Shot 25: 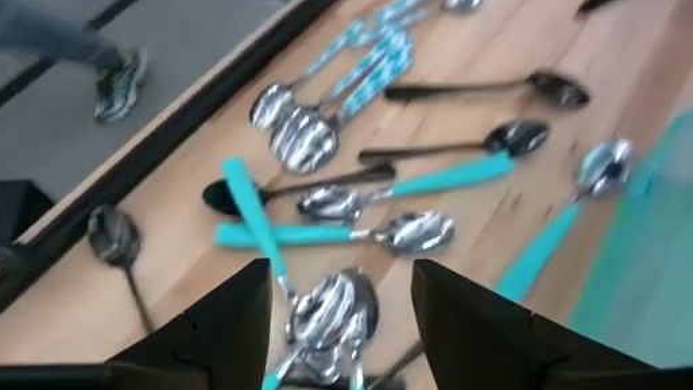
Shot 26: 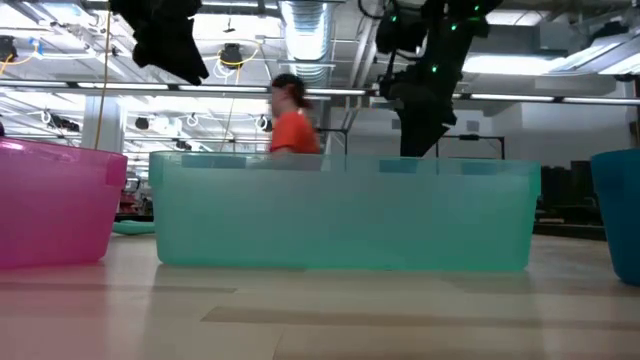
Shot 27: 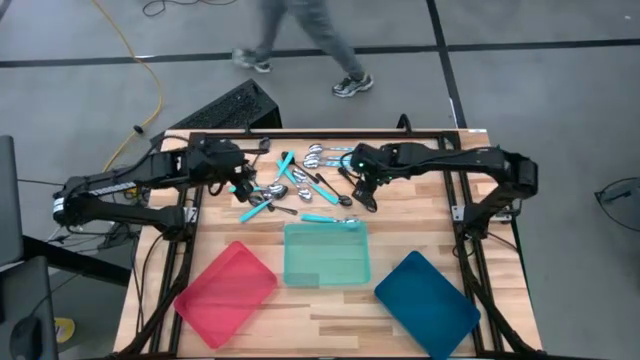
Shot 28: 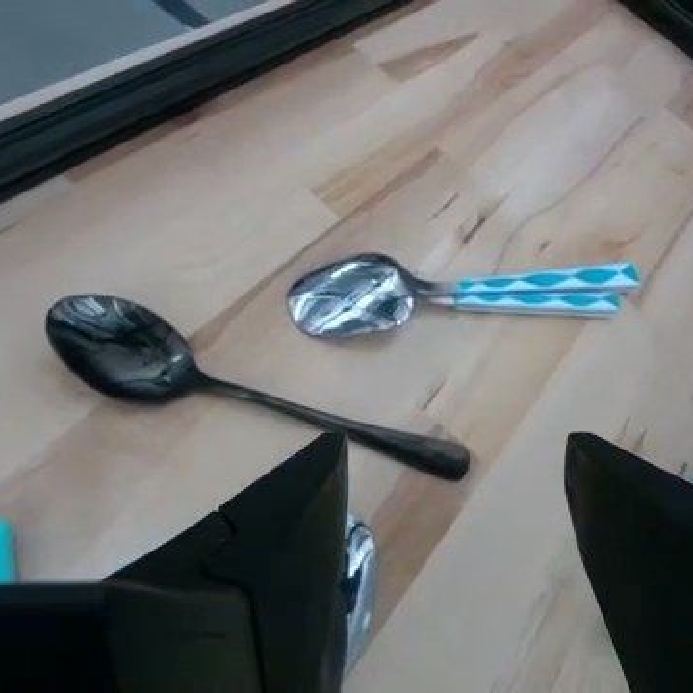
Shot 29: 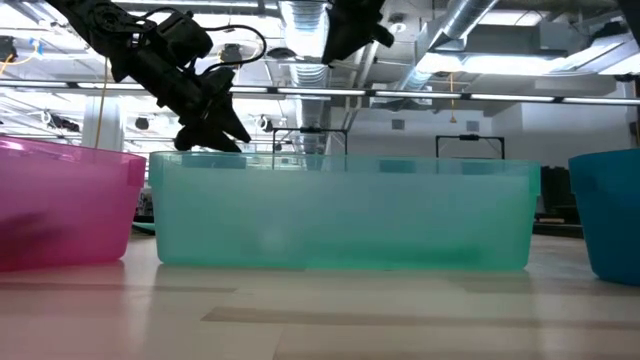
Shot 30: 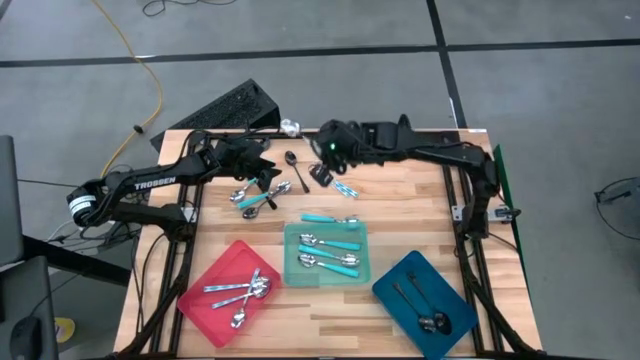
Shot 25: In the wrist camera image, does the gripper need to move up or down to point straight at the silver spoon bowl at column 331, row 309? down
